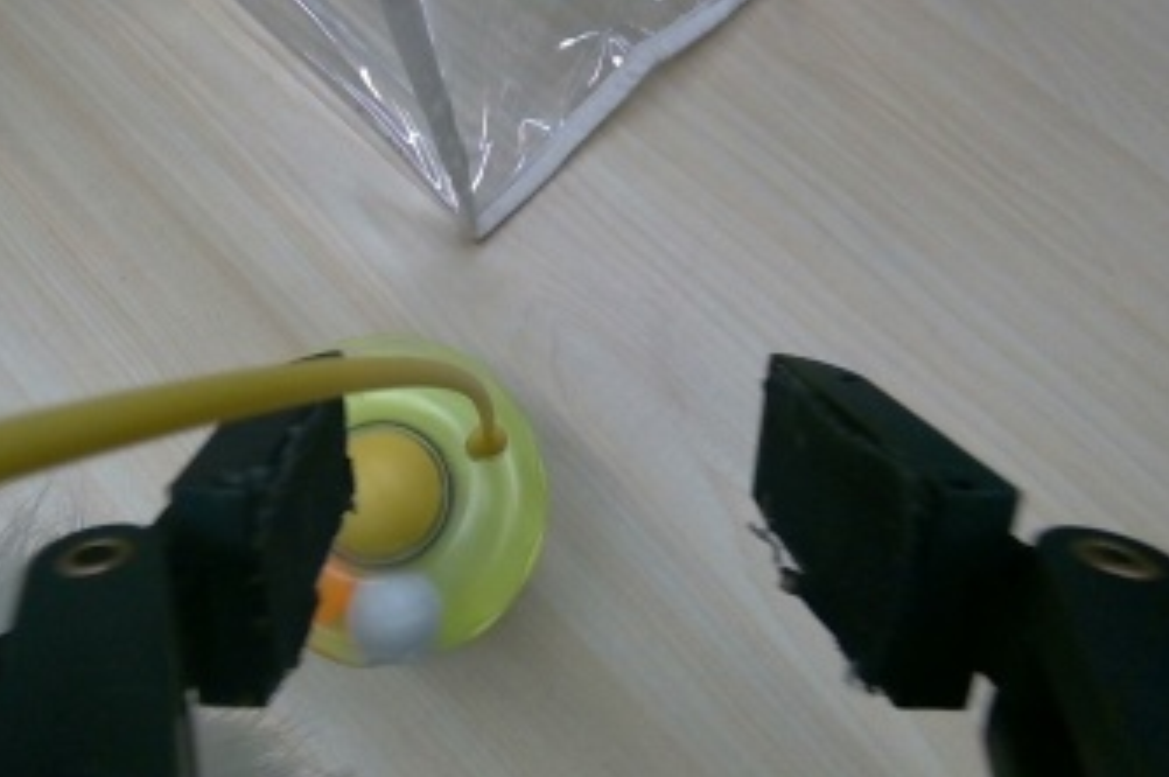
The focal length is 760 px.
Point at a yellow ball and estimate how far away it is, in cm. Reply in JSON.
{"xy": [390, 526], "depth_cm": 18.6}
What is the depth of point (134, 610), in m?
0.06
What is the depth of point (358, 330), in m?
0.27
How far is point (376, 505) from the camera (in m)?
0.19
